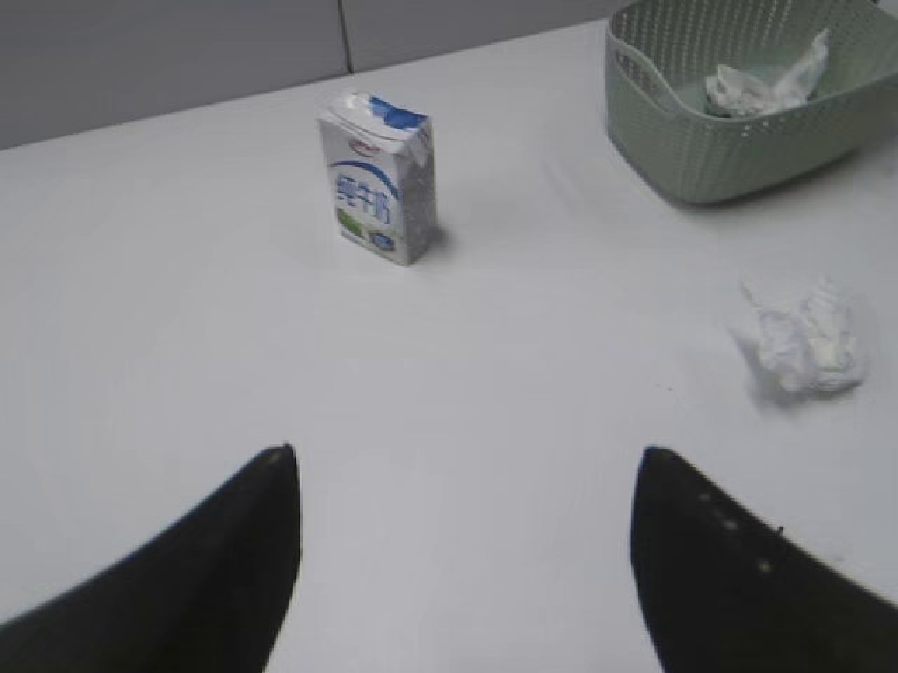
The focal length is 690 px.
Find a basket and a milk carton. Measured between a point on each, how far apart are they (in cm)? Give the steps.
Basket: at (699, 157), depth ≈ 45.0 cm
Milk carton: at (379, 146), depth ≈ 40.5 cm
Gap in the image plane ≈ 20.3 cm
Depth gap = 45.0 − 40.5 = 4.5 cm
Total distance = √(gap in the image plane² + depth gap²) = √(20.3² + 4.5²) = 20.8 cm
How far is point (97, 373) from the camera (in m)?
0.43
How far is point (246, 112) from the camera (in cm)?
56.7
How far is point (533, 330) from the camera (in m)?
0.44
